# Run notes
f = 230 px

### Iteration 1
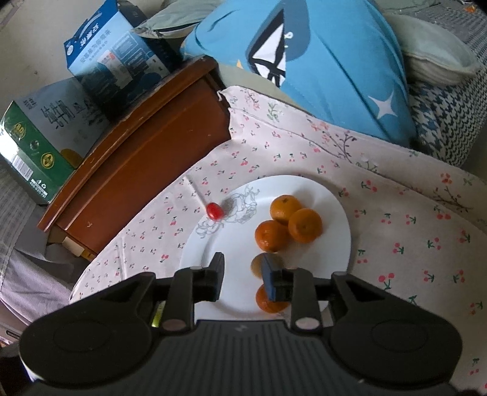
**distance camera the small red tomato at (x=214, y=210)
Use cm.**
30.2 cm

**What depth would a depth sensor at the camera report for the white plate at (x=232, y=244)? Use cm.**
27.8 cm

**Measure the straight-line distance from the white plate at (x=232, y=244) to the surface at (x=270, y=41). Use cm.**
23.0 cm

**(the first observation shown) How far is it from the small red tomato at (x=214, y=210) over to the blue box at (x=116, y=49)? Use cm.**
50.4 cm


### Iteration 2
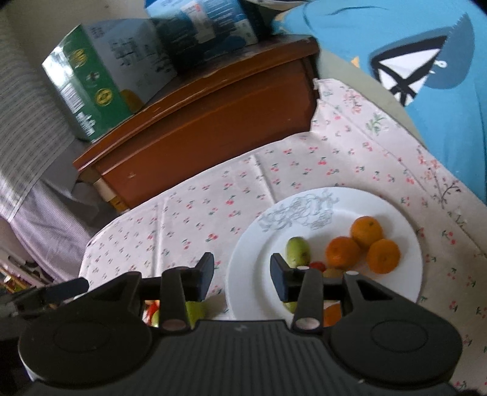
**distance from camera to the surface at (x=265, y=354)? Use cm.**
4.5 cm

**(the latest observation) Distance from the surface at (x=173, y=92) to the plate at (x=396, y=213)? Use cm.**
34.7 cm


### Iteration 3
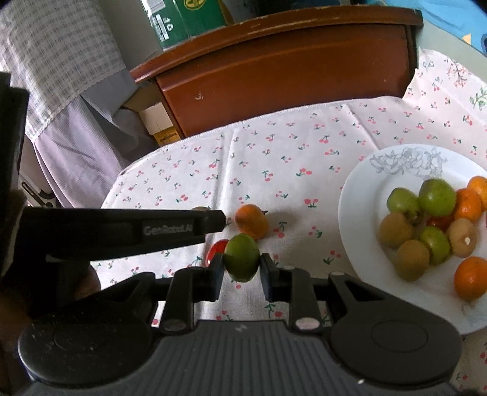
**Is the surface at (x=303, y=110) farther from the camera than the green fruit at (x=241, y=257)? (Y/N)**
Y

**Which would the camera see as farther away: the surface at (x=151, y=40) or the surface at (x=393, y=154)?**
The surface at (x=151, y=40)

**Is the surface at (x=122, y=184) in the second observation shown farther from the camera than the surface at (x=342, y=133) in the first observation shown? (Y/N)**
Y

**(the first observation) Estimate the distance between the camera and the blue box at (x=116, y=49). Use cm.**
41.1 cm

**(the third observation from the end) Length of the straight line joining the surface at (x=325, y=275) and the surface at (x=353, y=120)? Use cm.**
13.5 cm

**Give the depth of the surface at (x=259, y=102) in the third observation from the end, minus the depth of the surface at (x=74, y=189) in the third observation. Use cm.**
-23.9 cm

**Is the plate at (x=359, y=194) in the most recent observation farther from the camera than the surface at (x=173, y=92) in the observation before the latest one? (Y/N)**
N

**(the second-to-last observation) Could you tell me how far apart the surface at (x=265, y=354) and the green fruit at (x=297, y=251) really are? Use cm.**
17.9 cm

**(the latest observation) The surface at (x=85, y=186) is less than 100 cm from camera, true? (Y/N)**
Y

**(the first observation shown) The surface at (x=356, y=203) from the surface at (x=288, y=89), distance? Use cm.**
13.7 cm

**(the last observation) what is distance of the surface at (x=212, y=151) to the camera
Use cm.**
34.6 cm

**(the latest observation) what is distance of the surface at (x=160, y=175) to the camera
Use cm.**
35.3 cm

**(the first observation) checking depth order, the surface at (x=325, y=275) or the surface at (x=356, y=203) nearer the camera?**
The surface at (x=325, y=275)

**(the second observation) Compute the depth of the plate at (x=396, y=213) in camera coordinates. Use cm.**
20.7 cm

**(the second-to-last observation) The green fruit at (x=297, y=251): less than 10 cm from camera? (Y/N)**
N

